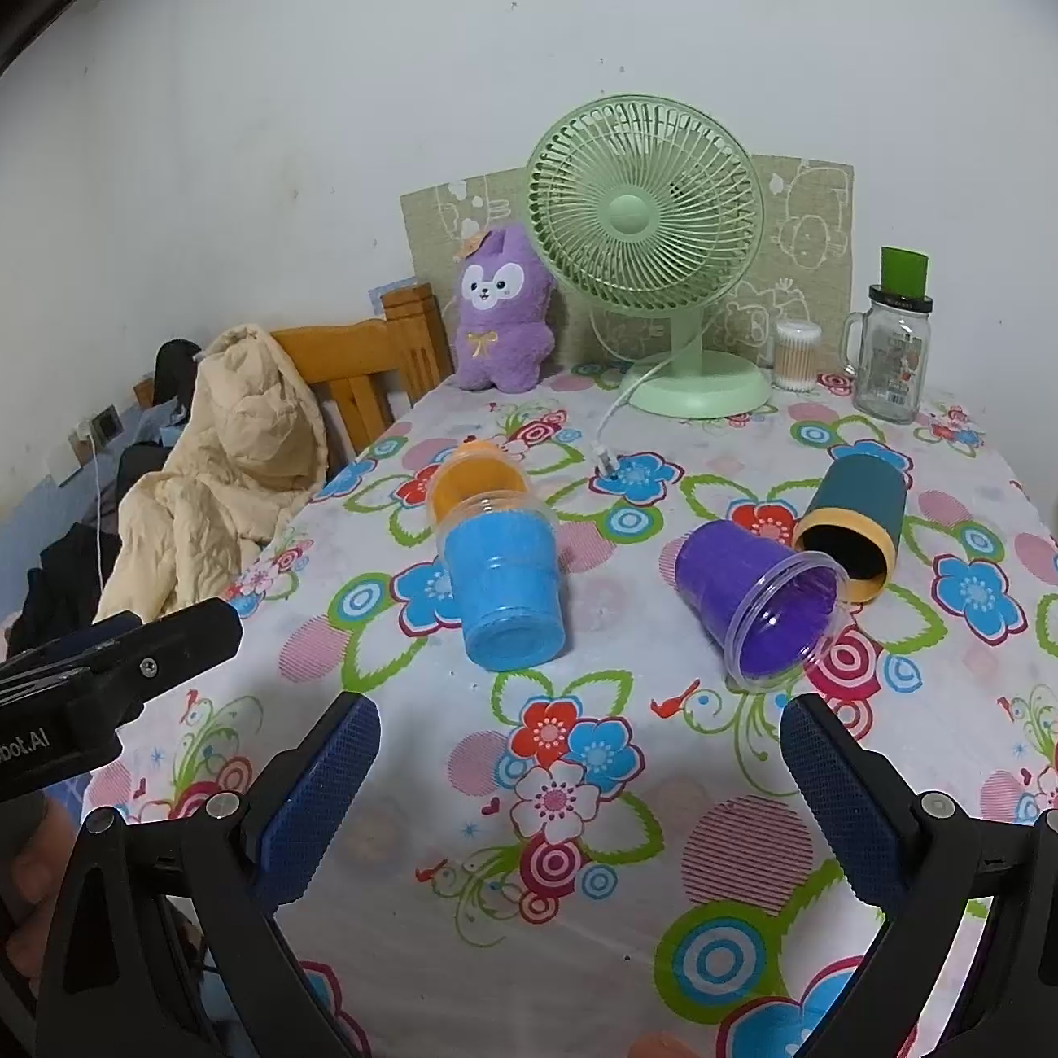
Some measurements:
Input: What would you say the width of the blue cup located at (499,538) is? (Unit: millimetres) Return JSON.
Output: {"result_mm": 59}
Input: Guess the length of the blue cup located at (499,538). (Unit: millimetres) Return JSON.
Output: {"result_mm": 101}
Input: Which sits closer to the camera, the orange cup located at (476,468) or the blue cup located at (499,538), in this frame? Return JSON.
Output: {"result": "blue cup"}
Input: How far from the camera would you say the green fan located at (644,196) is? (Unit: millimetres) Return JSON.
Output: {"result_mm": 323}
